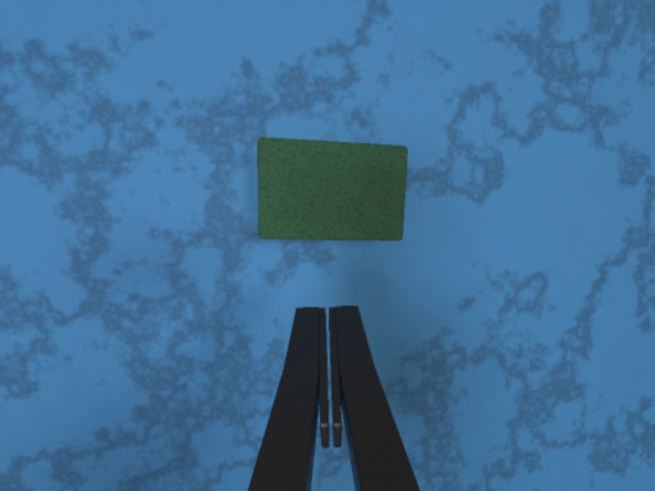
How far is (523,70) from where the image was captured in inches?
7.44

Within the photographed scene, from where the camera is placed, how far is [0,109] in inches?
5.97

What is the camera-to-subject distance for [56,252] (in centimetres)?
16.4

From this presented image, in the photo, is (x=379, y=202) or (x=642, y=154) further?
(x=642, y=154)

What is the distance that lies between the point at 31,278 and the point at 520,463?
0.380 meters

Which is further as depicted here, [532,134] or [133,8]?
[532,134]

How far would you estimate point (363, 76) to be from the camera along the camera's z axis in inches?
6.90

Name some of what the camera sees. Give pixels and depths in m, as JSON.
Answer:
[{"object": "sponge", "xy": [330, 189], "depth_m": 0.155}]

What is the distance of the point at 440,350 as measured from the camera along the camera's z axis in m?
0.207

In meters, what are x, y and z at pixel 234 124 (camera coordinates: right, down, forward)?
(-0.057, -0.074, 0.169)

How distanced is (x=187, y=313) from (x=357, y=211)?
0.418 feet

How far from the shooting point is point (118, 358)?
0.176 meters

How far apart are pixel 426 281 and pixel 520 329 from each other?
0.088 metres

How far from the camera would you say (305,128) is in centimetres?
17.4

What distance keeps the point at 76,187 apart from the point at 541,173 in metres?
0.306

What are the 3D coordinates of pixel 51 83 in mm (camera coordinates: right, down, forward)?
(-154, -90, 153)

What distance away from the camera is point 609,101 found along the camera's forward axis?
200mm

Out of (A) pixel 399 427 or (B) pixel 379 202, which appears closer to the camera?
(B) pixel 379 202
